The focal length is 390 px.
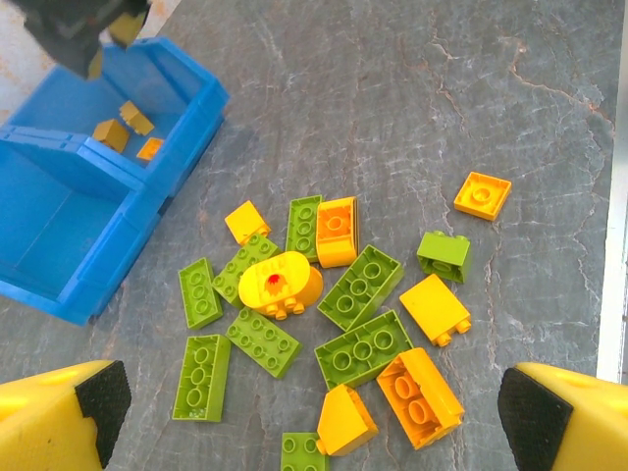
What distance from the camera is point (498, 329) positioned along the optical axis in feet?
0.841

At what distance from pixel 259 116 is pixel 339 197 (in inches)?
7.03

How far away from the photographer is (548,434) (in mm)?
76

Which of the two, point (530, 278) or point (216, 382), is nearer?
point (530, 278)

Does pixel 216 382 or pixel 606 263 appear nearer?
pixel 606 263

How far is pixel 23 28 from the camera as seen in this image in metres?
0.554

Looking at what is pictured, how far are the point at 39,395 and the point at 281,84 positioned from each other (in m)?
0.471

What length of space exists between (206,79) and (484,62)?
298 mm

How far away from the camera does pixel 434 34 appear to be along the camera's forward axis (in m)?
0.422

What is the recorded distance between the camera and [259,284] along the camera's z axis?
309 millimetres

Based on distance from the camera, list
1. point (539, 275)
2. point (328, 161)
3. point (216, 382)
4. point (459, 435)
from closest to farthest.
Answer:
point (459, 435), point (539, 275), point (216, 382), point (328, 161)

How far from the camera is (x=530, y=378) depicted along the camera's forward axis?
8.1cm

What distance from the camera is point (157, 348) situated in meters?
0.358

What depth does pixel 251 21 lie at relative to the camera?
1.967ft

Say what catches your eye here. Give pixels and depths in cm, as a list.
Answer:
- bin (201,108): 44.2 cm

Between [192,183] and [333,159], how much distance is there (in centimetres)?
17.7

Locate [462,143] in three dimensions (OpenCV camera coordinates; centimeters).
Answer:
(13.5, -8.2, 33.9)

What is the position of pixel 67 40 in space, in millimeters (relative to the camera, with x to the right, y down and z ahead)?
(-204, -165, 322)
